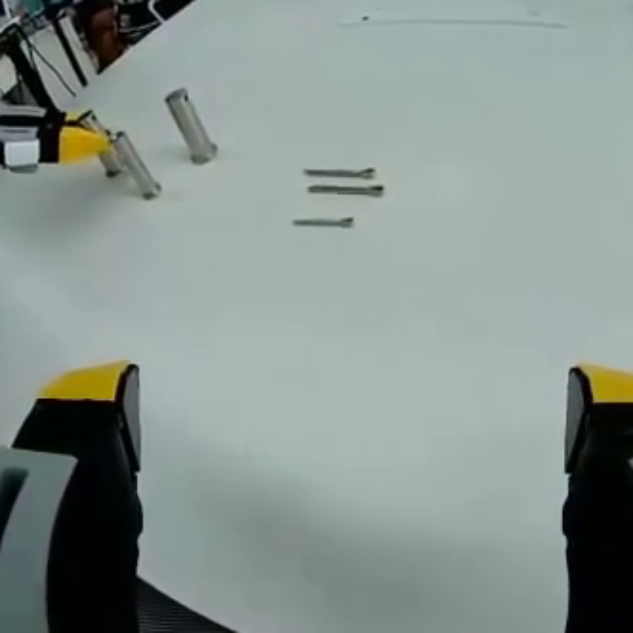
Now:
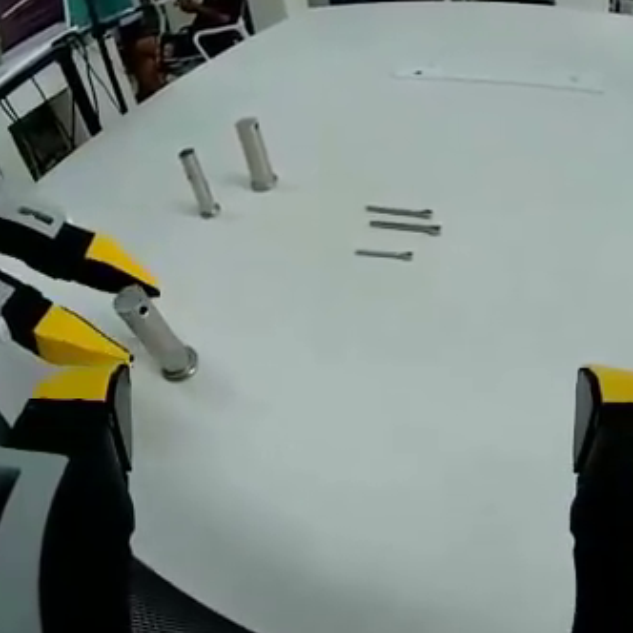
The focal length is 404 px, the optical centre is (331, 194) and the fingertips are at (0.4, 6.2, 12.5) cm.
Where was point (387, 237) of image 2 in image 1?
[328, 202]
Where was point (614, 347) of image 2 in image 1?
[583, 312]
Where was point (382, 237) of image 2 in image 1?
[322, 203]
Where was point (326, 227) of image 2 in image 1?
[267, 197]
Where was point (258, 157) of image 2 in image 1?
[193, 129]
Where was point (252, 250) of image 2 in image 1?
[192, 230]
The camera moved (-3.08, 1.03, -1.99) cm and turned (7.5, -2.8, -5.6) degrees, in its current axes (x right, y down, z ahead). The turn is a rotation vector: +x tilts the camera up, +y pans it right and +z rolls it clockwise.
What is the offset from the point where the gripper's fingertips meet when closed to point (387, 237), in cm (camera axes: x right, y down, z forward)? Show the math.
Match in image 1: (328, 202)
Lens distortion: small
Corrected for the turn = (328, 202) rotated by (-7.5, 2.8, 5.6) degrees = (344, 256)
Parallax in x = 344 - 387 = -43 px
Pixels from centre = 344 - 331 = 13 px
Depth = (focal length * move right - pixels from centre * move ahead) / parallax = (404 * (-3.08) - 13 * (-1.99)) / (-43) = (-1244.32 - (-25.87)) / (-43) = -1218.45 / (-43) = 28.3 cm
Right of the camera = (x - centre x) * depth / focal length = (387 - 331) * 28.3 / 404 = 3.9 cm
Down from the camera = (y - centre y) * depth / focal length = (237 - 194) * 28.3 / 404 = 3.0 cm
From the fingertips = (right, down, depth) - fingertips = (3.9, 3.0, 28.3) - (0.4, 6.2, 12.5) = (3.5, -3.2, 15.8) cm
Would the fingertips close on that exact spot? no
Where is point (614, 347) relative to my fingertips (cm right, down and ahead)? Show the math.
Match in image 1: (583, 312)
Lens distortion: too large to triangulate
Depth by eye: about 17.3 cm
Right of the camera: about 15.9 cm
Down from the camera: about 8.6 cm
From the fingertips = (right, down, depth) - fingertips = (15.9, 8.6, 17.3) - (0.4, 6.2, 12.5) = (15.5, 2.4, 4.8) cm
Would the fingertips close on that exact spot? no
